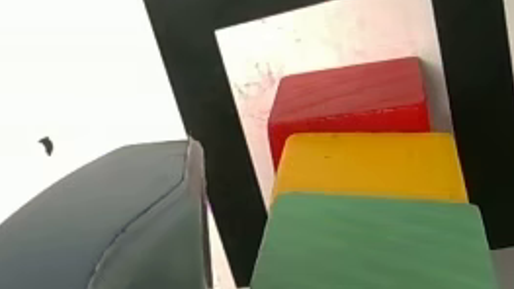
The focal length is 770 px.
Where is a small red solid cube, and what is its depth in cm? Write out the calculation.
Pixel: (370, 96)
Opposite edges: (268, 123), (424, 97)
Apparent span = sqrt((424 - 268)^2 + (123 - 97)^2) = 158 px
Actual span ≈ 3.9 cm
Depth = focal length * actual span / apparent span = 770 * 3.9 / 158 = 19.0 cm
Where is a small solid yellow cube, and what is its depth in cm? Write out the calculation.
Pixel: (348, 165)
Opposite edges: (281, 162), (460, 168)
Apparent span = sqrt((460 - 281)^2 + (168 - 162)^2) = 179 px
Actual span ≈ 3.9 cm
Depth = focal length * actual span / apparent span = 770 * 3.9 / 179 = 16.8 cm
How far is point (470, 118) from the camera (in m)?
0.223
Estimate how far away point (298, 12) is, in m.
0.219
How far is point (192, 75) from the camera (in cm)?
23.4
